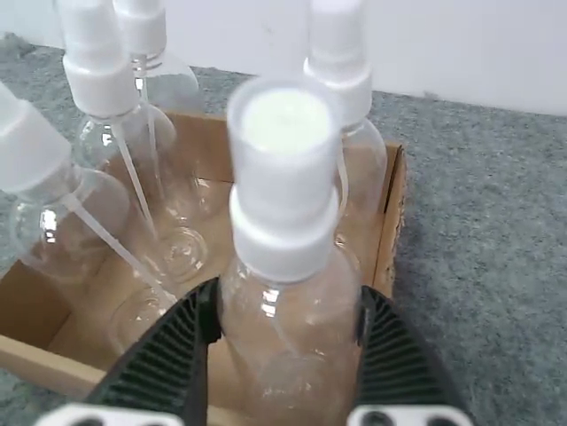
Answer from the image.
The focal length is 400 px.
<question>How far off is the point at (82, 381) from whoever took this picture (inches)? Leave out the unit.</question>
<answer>5.8</answer>
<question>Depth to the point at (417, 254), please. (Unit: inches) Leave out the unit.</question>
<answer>9.5</answer>
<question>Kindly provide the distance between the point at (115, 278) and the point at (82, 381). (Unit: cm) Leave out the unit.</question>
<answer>9.0</answer>
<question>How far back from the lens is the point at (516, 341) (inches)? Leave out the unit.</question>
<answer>7.8</answer>
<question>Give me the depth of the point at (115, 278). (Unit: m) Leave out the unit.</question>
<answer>0.231</answer>
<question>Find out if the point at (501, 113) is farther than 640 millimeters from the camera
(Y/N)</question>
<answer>N.</answer>
